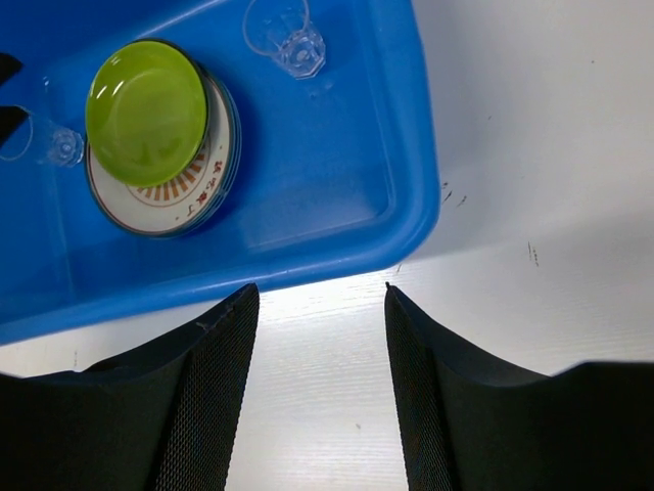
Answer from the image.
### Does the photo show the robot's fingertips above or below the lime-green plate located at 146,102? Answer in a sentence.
In the photo, the robot's fingertips are below the lime-green plate located at 146,102.

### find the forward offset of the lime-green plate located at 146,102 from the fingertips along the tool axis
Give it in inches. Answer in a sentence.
The axial distance from the jaws to the lime-green plate located at 146,102 is 12.5 inches.

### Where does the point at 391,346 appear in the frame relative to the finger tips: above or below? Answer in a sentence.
The point at 391,346 appears below the finger tips in the frame.

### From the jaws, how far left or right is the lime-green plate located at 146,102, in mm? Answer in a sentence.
The lateral shift required before the jaws line up with the lime-green plate located at 146,102 is 205 millimeters left.

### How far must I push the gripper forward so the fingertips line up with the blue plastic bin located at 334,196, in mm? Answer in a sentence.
For the fingertips to be even with the blue plastic bin located at 334,196, the arm must advance 212 millimeters.

